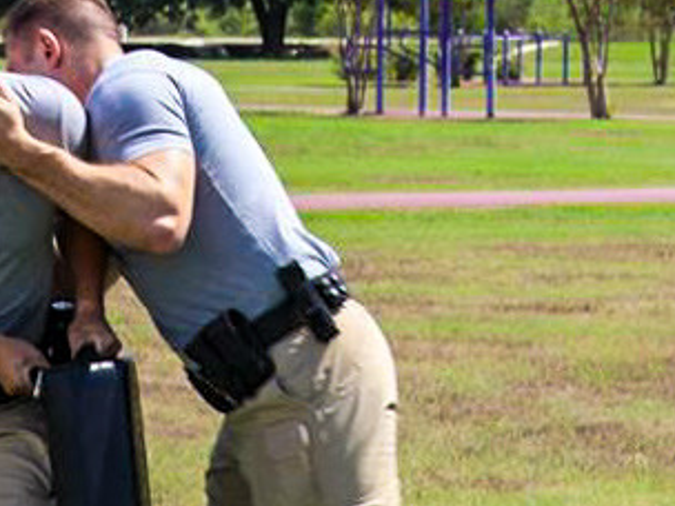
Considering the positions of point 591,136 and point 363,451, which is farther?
point 591,136

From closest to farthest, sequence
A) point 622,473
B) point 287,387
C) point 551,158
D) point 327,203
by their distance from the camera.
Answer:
point 287,387 → point 622,473 → point 327,203 → point 551,158

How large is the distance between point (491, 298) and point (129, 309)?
2303 millimetres

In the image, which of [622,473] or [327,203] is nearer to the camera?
[622,473]

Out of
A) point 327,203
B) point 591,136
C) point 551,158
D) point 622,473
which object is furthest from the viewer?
point 591,136

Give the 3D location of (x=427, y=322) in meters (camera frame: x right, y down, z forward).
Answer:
(0.52, 0.41, 15.30)

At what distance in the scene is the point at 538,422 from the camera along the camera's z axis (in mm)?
11480

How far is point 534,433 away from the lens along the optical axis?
11155 mm

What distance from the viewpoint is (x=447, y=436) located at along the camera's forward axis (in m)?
11.0

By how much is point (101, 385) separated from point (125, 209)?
415mm

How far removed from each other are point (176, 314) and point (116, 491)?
0.37 meters

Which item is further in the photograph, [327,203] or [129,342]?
[327,203]

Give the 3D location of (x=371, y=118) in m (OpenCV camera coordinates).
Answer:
(0.60, -2.36, 46.23)

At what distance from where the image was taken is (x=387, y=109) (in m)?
52.8

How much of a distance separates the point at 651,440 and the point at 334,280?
6.04 m

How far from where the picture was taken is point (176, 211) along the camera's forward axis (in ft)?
16.1

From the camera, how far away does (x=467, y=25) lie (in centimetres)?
7292

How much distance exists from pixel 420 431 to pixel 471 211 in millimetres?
13640

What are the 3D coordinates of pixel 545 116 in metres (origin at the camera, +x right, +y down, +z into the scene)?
(3.81, -2.51, 48.64)

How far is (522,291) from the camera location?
56.3 ft

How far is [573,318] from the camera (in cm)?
1559

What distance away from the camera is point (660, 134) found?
41.5 metres

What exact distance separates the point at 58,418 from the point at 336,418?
1.78ft
